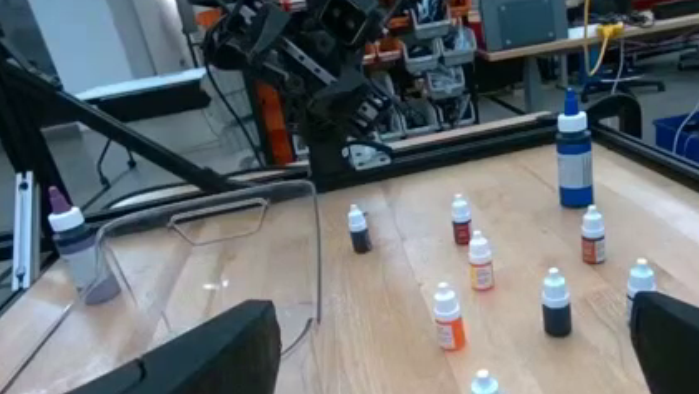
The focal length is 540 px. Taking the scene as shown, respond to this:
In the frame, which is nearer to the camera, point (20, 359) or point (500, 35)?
point (20, 359)

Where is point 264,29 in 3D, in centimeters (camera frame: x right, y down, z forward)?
(-8.2, -16.6, 55.1)

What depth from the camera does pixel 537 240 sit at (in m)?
0.491

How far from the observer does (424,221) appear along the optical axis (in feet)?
1.928

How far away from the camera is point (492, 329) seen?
0.377 m

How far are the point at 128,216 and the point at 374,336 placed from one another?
48.6 cm

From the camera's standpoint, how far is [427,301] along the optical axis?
0.432 m

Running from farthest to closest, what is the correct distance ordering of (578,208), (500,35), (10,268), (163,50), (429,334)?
(163,50) > (500,35) > (10,268) > (578,208) > (429,334)

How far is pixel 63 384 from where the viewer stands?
0.438 metres

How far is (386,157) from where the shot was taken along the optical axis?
0.780m

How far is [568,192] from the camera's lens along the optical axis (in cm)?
53.4

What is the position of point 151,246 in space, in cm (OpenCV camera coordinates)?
(-24.6, 6.4, 70.0)

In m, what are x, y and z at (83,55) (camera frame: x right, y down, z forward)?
(-2.076, -1.107, 4.501)

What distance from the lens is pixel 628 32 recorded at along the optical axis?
2436 mm

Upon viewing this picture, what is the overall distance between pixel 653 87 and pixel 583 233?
4.768m

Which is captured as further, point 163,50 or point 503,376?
point 163,50

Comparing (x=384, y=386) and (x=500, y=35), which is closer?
(x=384, y=386)

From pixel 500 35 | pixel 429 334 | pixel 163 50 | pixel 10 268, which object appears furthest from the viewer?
pixel 163 50

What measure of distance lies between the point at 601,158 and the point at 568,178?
16.5 centimetres

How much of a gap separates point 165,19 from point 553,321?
4.741 metres

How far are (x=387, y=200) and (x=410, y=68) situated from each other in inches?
76.02

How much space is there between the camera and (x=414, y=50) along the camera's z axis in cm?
251.0

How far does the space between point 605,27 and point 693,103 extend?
1863 mm
